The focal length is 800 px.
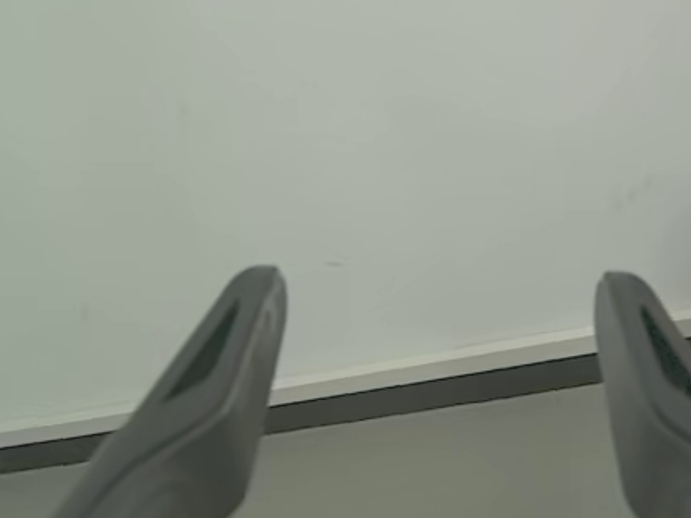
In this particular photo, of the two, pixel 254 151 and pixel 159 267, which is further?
pixel 159 267

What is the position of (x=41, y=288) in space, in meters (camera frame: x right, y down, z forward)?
(-0.311, 0.030, 0.856)

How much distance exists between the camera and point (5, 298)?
87.1 centimetres

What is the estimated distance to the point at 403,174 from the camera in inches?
28.07

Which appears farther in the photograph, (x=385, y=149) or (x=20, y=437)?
(x=20, y=437)

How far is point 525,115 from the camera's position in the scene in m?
0.663

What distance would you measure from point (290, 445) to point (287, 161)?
33.5cm

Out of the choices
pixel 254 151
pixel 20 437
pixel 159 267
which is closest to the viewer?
pixel 254 151

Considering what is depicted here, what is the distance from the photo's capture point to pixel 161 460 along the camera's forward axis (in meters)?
0.082

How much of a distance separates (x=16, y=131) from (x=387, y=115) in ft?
1.118

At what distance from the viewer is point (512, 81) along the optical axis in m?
0.649

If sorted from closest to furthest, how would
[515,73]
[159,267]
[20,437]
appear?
[515,73] → [159,267] → [20,437]

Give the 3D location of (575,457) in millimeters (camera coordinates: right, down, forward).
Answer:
(215, 188, 731)

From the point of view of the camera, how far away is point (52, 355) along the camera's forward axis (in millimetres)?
906

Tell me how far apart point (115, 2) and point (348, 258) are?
0.302 m

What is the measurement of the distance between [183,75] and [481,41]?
25.7 centimetres

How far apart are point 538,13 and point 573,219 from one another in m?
0.195

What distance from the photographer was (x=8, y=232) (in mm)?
822

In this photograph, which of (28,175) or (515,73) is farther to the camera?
(28,175)

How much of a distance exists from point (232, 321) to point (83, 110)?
0.685 m

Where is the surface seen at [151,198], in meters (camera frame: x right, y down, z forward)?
(-0.182, -0.058, 0.772)

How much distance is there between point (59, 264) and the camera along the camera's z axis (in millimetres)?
835

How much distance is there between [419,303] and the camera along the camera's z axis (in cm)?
79.1
